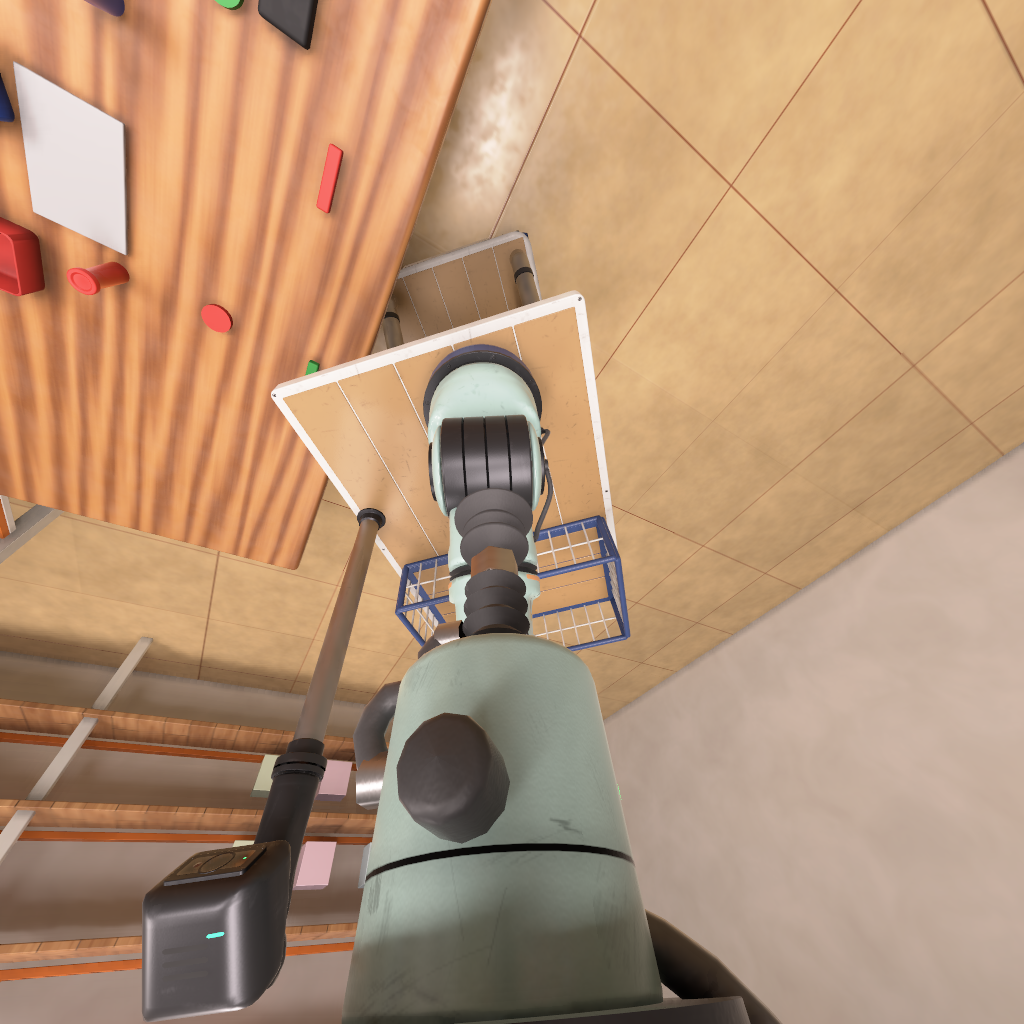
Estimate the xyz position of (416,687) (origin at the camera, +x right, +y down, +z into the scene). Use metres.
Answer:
(-0.016, 0.030, 0.068)

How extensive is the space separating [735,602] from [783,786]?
1.11m

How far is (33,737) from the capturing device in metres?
2.08

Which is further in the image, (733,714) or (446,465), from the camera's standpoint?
(733,714)

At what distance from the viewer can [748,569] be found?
2.51 m

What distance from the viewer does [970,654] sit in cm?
193.7

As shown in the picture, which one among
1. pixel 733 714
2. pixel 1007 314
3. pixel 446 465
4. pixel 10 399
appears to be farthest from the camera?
pixel 733 714

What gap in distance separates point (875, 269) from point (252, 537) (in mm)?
2249

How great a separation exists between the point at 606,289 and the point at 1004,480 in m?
2.39

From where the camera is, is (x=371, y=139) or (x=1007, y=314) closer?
(x=371, y=139)

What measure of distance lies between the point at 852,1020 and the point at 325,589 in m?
3.39

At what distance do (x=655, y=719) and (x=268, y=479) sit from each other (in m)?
3.56

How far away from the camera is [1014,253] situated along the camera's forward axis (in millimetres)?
1436

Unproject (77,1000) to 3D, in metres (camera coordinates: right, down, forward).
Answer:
(-1.946, 2.187, 1.755)

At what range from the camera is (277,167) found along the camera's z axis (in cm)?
56.7

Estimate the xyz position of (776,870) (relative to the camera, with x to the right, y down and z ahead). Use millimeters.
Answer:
(1559, 2114, 2311)

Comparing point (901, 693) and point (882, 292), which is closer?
point (882, 292)

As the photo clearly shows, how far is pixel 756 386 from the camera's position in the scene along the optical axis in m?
1.69

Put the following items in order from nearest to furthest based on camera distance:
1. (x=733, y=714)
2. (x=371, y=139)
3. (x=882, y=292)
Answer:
(x=371, y=139)
(x=882, y=292)
(x=733, y=714)

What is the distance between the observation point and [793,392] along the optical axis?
1.73 metres

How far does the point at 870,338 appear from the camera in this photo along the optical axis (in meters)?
1.60

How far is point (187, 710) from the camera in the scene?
2.64m

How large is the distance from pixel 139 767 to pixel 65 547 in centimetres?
141.8
